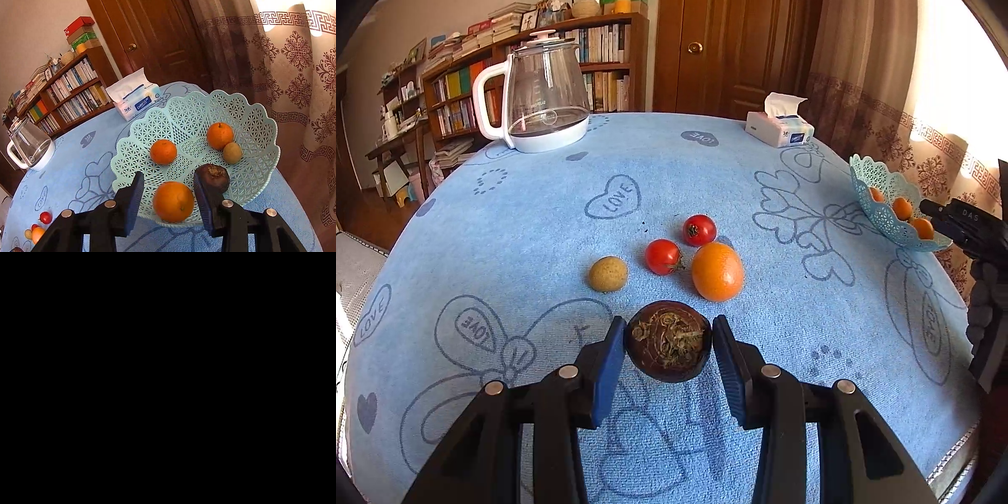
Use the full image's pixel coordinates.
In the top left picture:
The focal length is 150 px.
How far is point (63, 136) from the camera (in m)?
0.535
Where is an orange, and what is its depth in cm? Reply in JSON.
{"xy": [173, 202], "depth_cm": 9.6}
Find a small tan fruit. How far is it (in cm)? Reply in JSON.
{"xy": [232, 152], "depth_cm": 17.7}
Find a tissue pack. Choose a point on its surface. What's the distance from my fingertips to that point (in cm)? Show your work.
Where the fingertips would meet: pixel (168, 179), depth: about 12.9 cm
Tissue pack: pixel (137, 100), depth: about 38.8 cm
Forward = object depth - fingertip depth = 38.8 - 12.9 = 25.9 cm
Right of the fingertips: about -8.2 cm
Down from the fingertips: about -13.7 cm
Total distance = sqrt(forward^2 + right^2 + down^2) = sqrt(25.9^2 + (-8.2)^2 + (-13.7)^2) = 30.4 cm
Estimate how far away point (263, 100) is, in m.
0.748
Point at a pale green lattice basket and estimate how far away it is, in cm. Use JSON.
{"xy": [254, 114], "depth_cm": 18.0}
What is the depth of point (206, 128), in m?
0.252
